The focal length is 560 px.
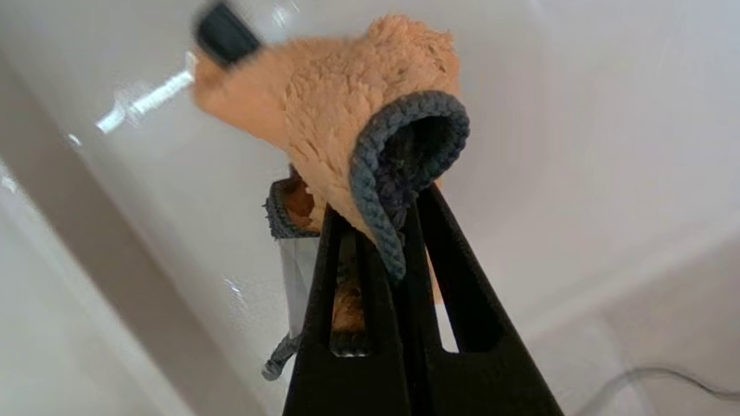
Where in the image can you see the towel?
[350,106]

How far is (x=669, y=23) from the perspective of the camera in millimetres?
290

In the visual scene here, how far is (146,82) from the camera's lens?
29.2 centimetres

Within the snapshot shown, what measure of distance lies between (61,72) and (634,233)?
0.330 metres

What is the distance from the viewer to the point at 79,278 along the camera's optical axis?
0.873 feet

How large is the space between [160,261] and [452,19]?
0.213 metres

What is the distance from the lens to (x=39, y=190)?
26.5 cm

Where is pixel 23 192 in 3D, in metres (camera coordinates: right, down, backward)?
(-0.166, -0.007, -0.254)

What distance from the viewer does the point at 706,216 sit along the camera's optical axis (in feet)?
1.035

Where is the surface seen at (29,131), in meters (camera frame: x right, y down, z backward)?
(-0.180, -0.040, -0.278)

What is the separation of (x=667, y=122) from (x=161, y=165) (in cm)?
27.9

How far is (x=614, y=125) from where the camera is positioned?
0.992 ft

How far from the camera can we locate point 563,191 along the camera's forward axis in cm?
31.2

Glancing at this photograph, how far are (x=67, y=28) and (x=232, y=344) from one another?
0.202 metres

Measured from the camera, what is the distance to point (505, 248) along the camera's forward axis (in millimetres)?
320
